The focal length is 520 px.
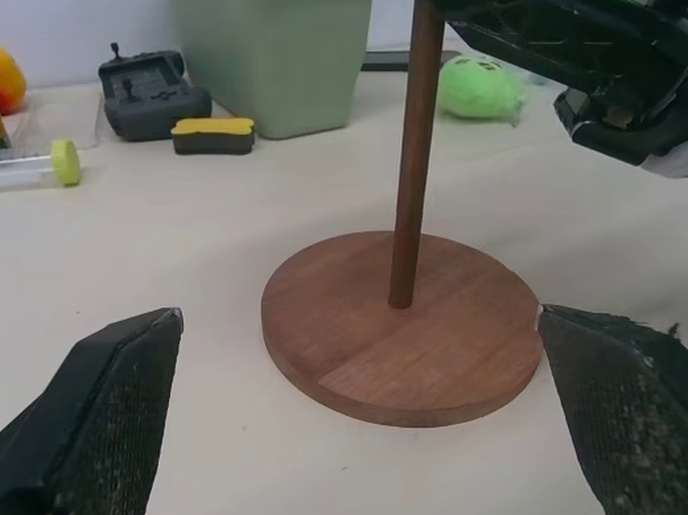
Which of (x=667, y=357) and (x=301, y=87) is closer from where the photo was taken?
(x=667, y=357)

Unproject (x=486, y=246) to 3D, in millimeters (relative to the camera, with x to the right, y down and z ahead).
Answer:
(91, -7, 339)

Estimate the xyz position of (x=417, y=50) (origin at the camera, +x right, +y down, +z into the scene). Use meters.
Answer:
(0.026, -0.073, 0.188)

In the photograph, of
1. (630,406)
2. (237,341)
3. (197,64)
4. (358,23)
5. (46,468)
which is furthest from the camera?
(197,64)

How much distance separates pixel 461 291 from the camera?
27.6 cm

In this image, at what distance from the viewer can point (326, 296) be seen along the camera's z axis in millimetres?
269

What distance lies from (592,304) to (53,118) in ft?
1.70

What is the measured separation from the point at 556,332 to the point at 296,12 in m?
0.40

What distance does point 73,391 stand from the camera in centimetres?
6.5

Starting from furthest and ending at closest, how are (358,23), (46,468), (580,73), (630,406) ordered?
1. (358,23)
2. (580,73)
3. (630,406)
4. (46,468)

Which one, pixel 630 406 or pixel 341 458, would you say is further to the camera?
pixel 341 458

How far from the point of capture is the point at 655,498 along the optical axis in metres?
0.07

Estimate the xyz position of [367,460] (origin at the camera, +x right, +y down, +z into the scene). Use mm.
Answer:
(9, 79, 202)

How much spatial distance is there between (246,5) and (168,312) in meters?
0.38

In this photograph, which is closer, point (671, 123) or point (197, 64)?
point (671, 123)

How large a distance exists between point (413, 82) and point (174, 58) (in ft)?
1.60

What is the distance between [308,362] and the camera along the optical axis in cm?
22.9

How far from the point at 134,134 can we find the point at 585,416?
0.47 metres

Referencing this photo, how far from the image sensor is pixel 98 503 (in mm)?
62

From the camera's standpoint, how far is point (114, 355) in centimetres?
7.2

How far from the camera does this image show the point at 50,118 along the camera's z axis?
0.52 m

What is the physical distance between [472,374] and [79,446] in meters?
0.19

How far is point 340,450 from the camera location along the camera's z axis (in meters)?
0.20
